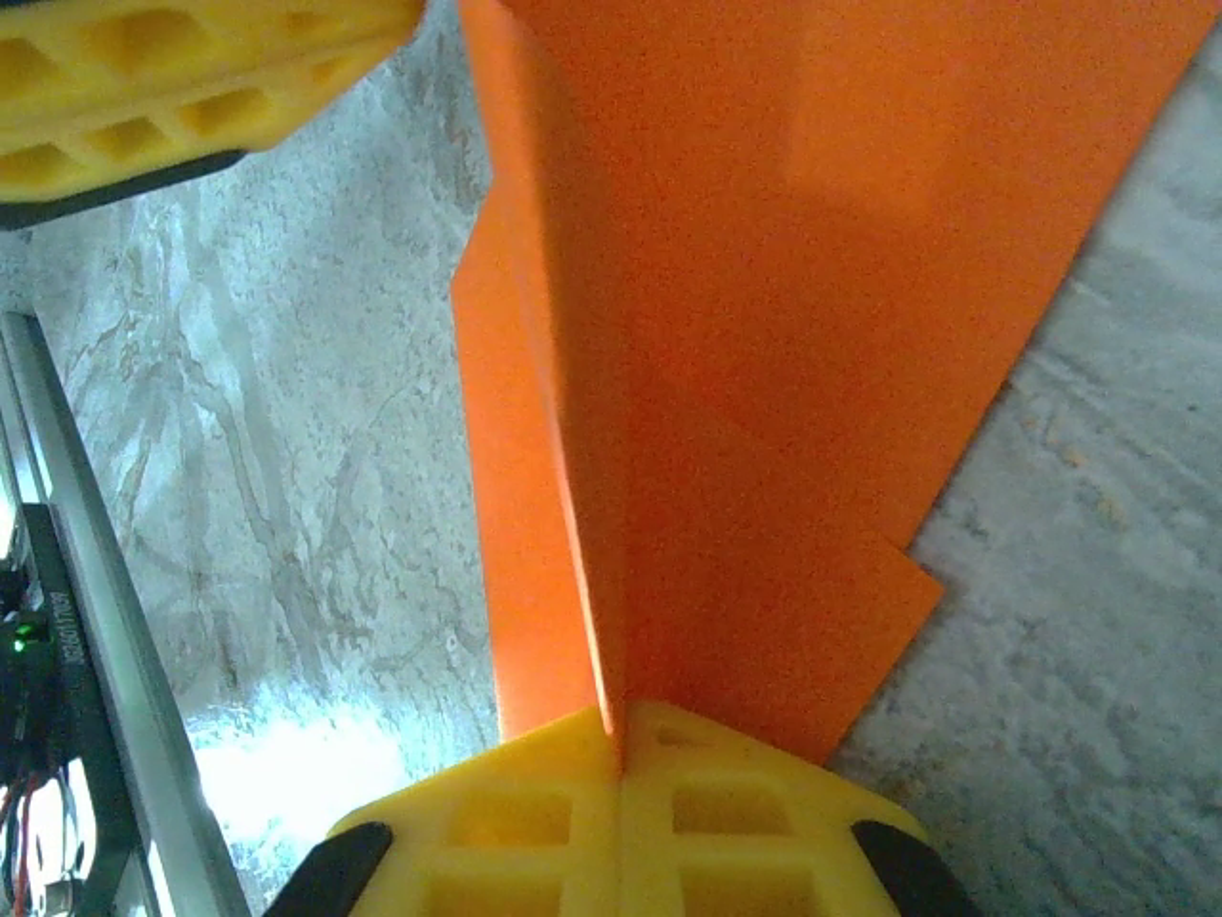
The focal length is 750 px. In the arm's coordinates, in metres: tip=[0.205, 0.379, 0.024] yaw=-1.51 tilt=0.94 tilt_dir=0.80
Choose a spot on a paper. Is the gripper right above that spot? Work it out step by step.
Paper: at (764, 344)
Spot straight below the gripper: (659, 734)
Gap right in the picture ≈ 0.022 m
Gap up in the picture ≈ 0.048 m
Picture right, in the arm's axes = (cos(yaw), sin(yaw)) = (cos(-1.51), sin(-1.51)) = (0.061, -0.998)
Picture up, in the arm's axes = (-sin(yaw), cos(yaw)) = (0.998, 0.061)
Move = gap right * picture right + gap up * picture up = 0.022 * (0.061, -0.998) + 0.048 * (0.998, 0.061) = (0.049, -0.019) m
Target = tip + move = (0.205, 0.379) + (0.049, -0.019) = (0.254, 0.360) m
Length of the move = sqrt(0.049^2 + (-0.019)^2) = 0.053 m
Lined up (within 0.02 m)? 0.053 >= 0.02, so no
